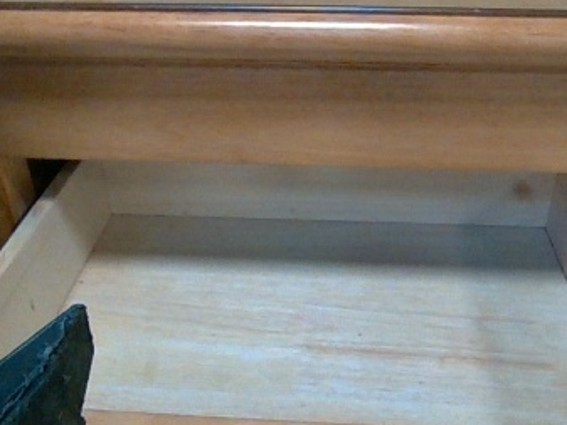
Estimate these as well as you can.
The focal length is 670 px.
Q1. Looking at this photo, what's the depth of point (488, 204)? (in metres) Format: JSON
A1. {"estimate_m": 0.497}

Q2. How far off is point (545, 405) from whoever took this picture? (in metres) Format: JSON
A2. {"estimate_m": 0.369}

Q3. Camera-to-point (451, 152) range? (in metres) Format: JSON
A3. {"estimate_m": 0.360}

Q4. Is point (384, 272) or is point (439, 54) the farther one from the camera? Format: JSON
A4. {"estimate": "point (384, 272)"}

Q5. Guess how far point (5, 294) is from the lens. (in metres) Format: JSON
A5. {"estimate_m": 0.362}

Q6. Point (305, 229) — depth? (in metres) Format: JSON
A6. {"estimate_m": 0.512}

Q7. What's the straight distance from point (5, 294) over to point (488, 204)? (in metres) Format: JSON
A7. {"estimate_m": 0.333}

